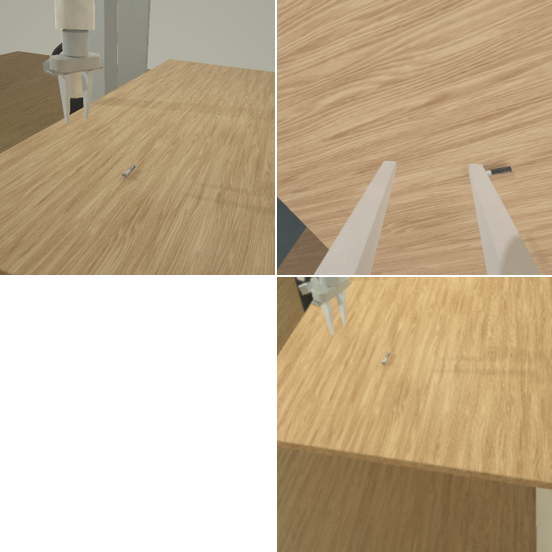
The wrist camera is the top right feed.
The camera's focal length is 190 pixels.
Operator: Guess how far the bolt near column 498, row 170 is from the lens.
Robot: Around 0.24 m
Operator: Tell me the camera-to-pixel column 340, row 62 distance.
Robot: Around 0.21 m
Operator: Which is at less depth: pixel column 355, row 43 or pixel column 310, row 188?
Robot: Pixel column 355, row 43
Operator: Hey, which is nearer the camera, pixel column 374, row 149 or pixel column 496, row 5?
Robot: Pixel column 496, row 5
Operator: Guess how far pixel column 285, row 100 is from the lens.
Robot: Around 0.24 m
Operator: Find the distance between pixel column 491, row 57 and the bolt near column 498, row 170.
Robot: Around 0.14 m
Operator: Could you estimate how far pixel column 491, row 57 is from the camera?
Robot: Around 0.19 m
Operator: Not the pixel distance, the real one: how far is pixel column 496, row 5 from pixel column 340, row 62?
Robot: Around 0.16 m
